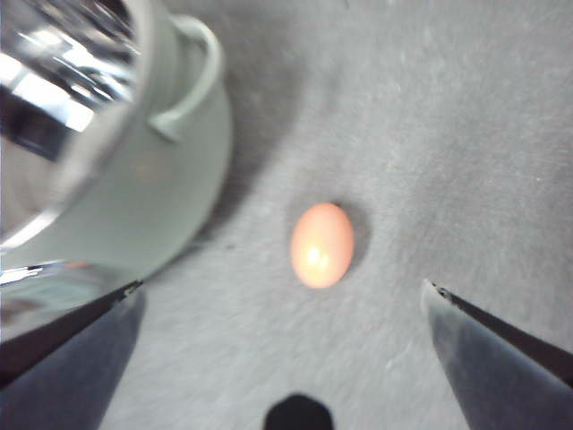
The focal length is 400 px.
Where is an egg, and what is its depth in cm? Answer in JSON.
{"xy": [322, 245], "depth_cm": 26.8}
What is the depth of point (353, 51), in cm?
34.5
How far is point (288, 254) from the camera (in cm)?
31.0
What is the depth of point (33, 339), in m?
0.088
